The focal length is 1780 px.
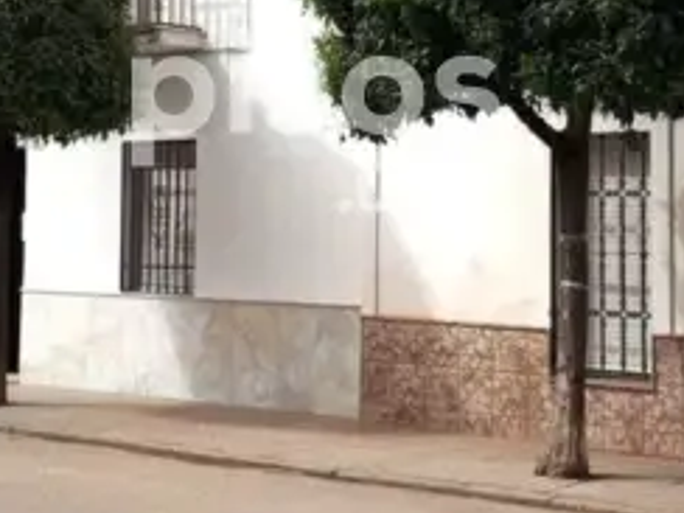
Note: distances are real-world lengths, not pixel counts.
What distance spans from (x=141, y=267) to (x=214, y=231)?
3.74ft

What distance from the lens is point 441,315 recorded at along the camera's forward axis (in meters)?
13.7

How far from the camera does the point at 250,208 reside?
15008mm

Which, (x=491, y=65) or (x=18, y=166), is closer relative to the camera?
(x=491, y=65)

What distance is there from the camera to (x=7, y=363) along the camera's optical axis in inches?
631

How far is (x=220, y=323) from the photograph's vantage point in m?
15.2

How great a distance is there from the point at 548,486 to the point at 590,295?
191cm

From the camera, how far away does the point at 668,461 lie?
1214cm

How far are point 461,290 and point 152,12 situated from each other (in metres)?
4.15

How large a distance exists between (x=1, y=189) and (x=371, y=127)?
14.0ft

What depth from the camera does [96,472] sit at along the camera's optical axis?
461 inches

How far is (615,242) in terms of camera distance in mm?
12737

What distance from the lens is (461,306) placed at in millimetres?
13520

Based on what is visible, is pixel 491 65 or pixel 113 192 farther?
pixel 113 192

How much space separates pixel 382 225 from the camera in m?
14.1

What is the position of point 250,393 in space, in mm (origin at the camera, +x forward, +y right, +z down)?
(14970, -762, 1140)

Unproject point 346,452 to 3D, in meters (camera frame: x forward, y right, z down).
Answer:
(12.43, 0.03, 1.35)

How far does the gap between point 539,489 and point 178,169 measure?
5.96m

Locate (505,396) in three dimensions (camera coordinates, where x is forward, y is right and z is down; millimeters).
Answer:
(13180, 1204, 1023)

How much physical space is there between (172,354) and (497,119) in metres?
3.96

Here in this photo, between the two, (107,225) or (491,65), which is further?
(107,225)
